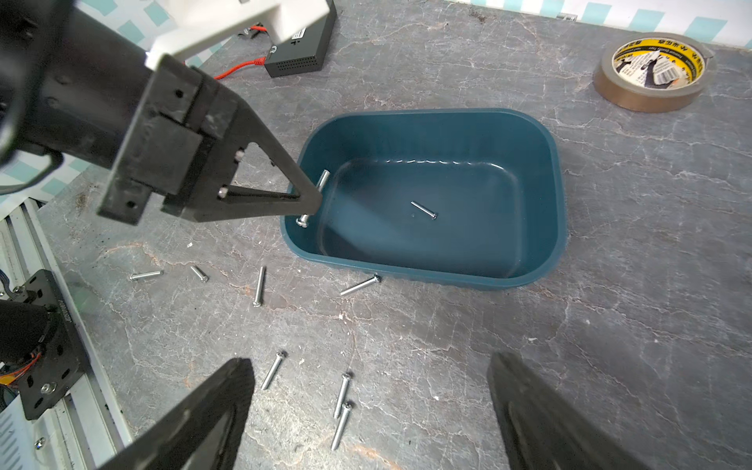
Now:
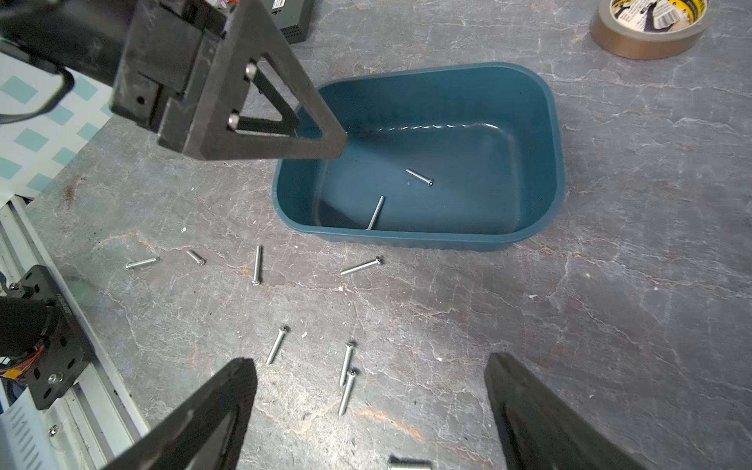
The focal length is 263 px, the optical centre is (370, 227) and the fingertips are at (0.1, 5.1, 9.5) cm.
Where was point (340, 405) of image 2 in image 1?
[333, 438]
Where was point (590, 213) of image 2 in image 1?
[591, 259]
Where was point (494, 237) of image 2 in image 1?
[495, 280]
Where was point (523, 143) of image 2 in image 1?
[526, 186]
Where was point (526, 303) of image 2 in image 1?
[525, 346]
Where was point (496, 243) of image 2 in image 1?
[498, 286]
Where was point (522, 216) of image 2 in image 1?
[523, 259]
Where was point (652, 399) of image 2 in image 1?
[652, 458]
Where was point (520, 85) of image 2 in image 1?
[524, 131]
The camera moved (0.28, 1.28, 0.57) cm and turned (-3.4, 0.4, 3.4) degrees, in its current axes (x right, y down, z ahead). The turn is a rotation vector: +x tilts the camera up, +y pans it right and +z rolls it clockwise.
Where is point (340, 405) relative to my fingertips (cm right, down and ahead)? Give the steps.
Match in image 1: (333, 438)
Lens distortion: small
Corrected for the turn = (333, 438) rotated by (3.4, -0.4, -3.4) degrees = (344, 415)
Shift in y = 415 − 405 = 10 px
Pixels from centre = 415 − 227 = 188 px
Depth = (focal length × move down − pixels from centre × move ahead) / shift = (263 × 1.28 − 188 × 0.57) / 10 = (336.64 − 107.16) / 10 = 229.48 / 10 = 22.9 cm
Right of the camera ≈ -2.7 cm
Down from the camera ≈ 14.4 cm
Offset = (right, down, depth) − fingertips = (-2.7, 14.4, 22.9) − (0.1, 5.1, 9.5) = (-2.8, 9.3, 13.4) cm
Between the fingers? no
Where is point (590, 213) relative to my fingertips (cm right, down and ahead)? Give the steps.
Match in image 1: (591, 259)
Lens distortion: small, but non-square pixels can throw off triangulation
Depth ≈ 24.2 cm
Right of the camera = (x − centre x) × depth / focal length = (590 − 370) × 24.2 / 263 = 20.2 cm
Down from the camera = (y − centre y) × depth / focal length = (213 − 227) × 24.2 / 263 = -1.3 cm
Offset = (right, down, depth) − fingertips = (20.2, -1.3, 24.2) − (0.1, 5.1, 9.5) = (20.1, -6.4, 14.7) cm
Between the fingers? no
